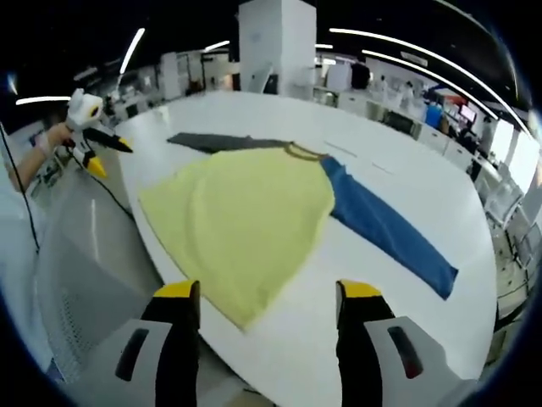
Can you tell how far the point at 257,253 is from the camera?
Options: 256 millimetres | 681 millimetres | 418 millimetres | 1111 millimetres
256 millimetres
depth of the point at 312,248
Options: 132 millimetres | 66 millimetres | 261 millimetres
261 millimetres
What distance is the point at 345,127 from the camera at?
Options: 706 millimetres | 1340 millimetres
706 millimetres
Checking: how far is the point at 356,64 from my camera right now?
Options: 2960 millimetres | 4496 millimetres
2960 millimetres
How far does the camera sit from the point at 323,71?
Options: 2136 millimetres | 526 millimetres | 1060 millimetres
2136 millimetres
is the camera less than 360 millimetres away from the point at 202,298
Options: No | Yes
Yes
